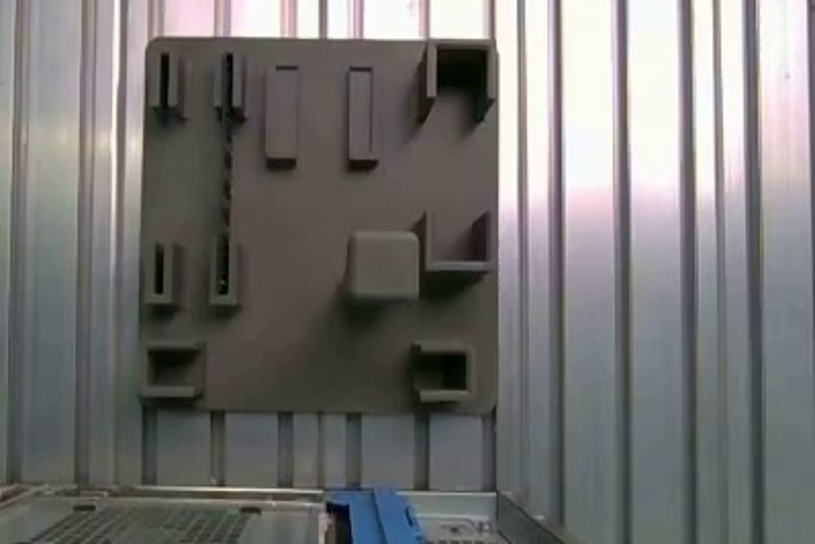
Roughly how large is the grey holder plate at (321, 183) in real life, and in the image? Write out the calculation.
Actual size ~ 21.2 cm
Edges: (318, 409), (322, 41)
Size in pixels = sqrt((322 - 318)**2 + (409 - 41)**2) = 368 px
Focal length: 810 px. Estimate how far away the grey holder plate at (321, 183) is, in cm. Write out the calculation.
Depth = focal length * actual size / size in pixels = 810 * 21.2 / 368 = 46.7 cm
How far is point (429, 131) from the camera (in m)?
0.47
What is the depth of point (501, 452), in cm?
47.2
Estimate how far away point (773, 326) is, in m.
0.48
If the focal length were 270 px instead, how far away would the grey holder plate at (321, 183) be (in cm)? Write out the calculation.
Depth = focal length * actual size / size in pixels = 270 * 21.2 / 368 = 15.6 cm
